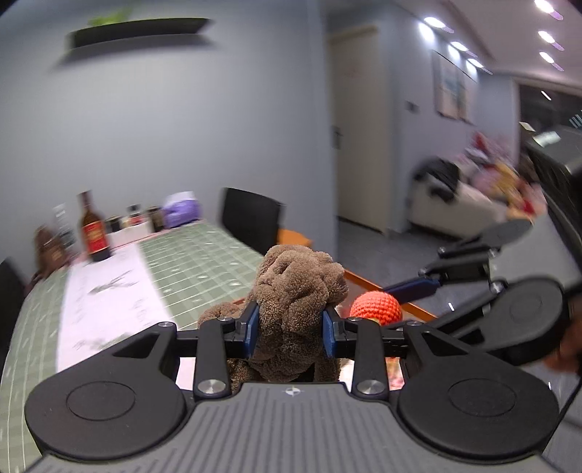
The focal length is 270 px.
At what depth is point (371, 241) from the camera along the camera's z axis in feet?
8.33

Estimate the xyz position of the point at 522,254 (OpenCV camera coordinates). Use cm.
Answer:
(13.3, 0.7, 11.5)

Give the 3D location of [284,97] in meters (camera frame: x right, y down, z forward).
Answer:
(-0.044, -0.762, 1.278)

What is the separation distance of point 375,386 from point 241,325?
0.220 feet

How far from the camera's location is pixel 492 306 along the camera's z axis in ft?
0.35

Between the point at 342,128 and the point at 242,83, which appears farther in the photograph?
the point at 342,128

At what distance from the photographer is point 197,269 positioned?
70.9 cm

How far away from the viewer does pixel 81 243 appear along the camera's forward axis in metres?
0.86

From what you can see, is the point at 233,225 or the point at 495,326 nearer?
the point at 495,326

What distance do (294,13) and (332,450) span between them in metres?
1.72

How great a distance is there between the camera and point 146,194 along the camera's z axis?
1.00 metres

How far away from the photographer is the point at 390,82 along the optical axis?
6.507 feet

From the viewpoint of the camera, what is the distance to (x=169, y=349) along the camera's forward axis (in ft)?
0.27

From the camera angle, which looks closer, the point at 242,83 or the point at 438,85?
the point at 242,83

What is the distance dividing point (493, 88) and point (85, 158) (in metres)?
4.92

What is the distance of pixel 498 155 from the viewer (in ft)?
10.33

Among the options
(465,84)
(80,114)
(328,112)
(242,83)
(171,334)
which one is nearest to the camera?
(171,334)

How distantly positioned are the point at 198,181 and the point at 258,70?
0.63 metres

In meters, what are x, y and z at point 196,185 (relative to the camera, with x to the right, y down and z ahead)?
(-0.429, -0.256, 1.137)

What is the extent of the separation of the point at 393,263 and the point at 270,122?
148.0cm

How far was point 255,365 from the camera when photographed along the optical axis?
145 mm

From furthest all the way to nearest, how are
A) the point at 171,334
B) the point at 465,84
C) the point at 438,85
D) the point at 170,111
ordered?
the point at 465,84 → the point at 438,85 → the point at 170,111 → the point at 171,334

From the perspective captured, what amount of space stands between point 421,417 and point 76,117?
3.961 ft
